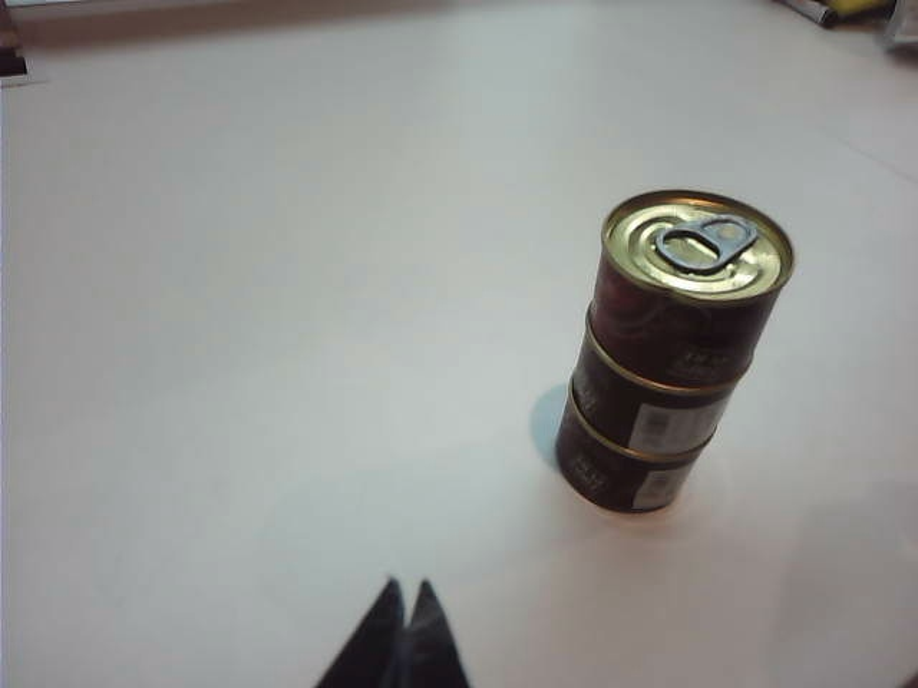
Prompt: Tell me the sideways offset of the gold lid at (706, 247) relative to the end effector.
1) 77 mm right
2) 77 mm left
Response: 1

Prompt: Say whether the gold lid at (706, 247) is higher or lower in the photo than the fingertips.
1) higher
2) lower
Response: 1

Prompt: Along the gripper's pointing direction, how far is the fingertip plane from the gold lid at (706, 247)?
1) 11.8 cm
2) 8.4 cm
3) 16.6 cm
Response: 1

